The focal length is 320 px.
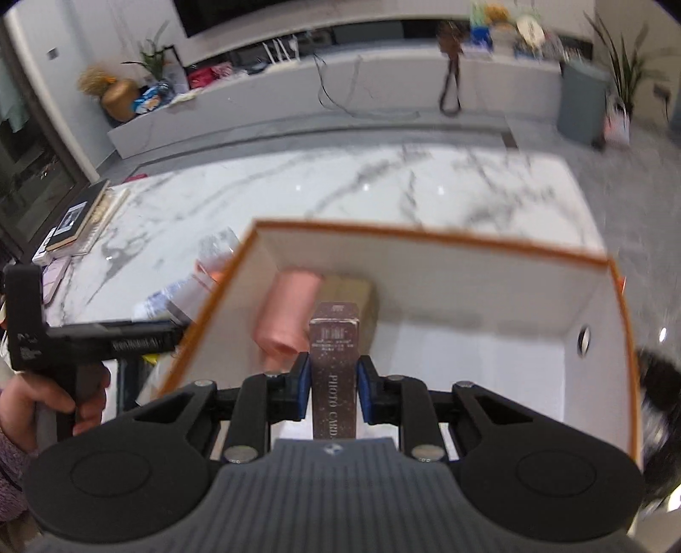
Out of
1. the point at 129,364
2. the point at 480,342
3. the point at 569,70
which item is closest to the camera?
the point at 480,342

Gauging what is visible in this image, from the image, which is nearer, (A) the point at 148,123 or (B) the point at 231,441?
(B) the point at 231,441

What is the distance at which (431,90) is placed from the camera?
1313 mm

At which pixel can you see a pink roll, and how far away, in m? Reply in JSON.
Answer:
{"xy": [287, 314], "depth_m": 0.263}

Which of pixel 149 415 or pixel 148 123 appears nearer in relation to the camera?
pixel 149 415

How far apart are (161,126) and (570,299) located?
2.429 metres

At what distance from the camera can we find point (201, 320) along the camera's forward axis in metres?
0.209

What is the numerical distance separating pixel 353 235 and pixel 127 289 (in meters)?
0.390

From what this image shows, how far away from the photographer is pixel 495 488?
0.041 meters

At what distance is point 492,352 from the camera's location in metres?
0.258

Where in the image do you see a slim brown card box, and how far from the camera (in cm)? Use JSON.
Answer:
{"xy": [334, 370], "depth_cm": 12.9}

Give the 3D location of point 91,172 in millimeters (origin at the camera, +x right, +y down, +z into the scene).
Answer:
(-2088, -977, 2007)

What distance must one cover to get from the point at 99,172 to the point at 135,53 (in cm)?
109.2

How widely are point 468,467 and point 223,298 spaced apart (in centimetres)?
21.3

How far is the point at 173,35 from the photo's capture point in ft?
4.606

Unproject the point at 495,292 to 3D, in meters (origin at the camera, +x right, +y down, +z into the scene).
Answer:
(0.125, 0.005, 0.228)

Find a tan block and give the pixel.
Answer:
[357,297]

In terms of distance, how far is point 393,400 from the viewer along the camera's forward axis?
9.6cm

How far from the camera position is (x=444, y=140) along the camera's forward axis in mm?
1207

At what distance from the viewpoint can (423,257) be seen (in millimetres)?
224
